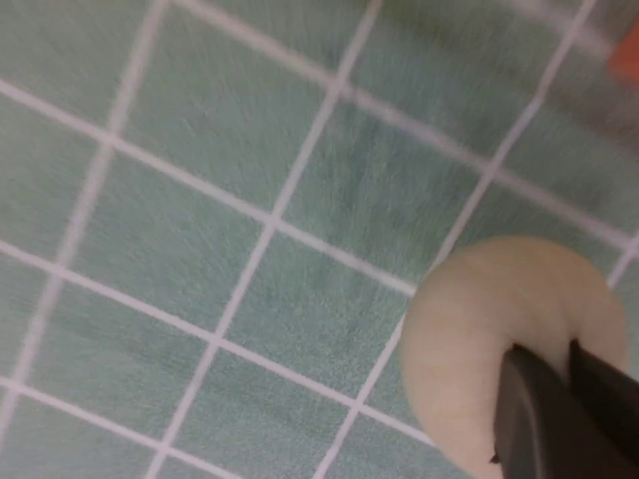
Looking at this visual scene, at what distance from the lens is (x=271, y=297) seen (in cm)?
18.1

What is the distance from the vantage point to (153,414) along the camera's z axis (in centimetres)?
18.9

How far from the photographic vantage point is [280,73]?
163 millimetres

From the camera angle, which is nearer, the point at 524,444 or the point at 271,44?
the point at 524,444

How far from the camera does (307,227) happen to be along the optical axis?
175 millimetres

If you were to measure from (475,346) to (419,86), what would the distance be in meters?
0.08

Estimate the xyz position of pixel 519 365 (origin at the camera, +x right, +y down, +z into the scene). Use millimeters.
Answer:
(33, 21, 101)

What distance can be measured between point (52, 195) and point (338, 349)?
9.5 centimetres

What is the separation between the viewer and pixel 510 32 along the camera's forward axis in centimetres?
16.2

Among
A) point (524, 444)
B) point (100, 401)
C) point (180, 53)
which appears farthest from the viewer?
point (100, 401)

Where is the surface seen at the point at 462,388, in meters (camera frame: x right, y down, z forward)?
(0.026, 0.027, 0.111)

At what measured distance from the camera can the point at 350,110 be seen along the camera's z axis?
167mm

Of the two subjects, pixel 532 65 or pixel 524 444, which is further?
pixel 532 65

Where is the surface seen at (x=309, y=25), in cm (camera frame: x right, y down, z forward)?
(-0.3, -5.6, 16.0)

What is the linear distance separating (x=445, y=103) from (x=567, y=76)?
3.3cm

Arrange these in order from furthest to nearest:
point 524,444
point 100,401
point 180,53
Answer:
point 100,401 → point 180,53 → point 524,444

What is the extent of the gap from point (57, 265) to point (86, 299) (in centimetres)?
1.3

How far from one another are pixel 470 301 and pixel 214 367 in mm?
100

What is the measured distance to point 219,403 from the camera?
189 millimetres

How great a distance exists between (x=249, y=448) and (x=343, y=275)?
6.5 centimetres

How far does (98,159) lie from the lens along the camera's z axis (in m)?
0.17

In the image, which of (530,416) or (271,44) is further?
(271,44)

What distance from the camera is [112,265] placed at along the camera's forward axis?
0.577 ft
